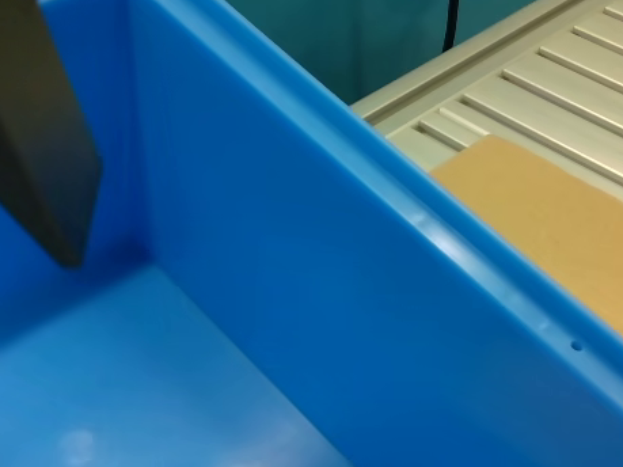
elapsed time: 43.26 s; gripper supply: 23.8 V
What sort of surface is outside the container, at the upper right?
A pale, ridged surface with slots
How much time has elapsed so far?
43.26 s
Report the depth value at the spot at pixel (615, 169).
44.7cm
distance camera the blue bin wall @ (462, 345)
21.0cm
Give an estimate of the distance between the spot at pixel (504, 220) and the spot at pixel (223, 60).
21.6cm
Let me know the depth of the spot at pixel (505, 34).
54.4cm
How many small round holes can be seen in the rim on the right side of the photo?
One
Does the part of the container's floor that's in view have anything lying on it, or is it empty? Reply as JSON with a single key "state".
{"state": "empty"}
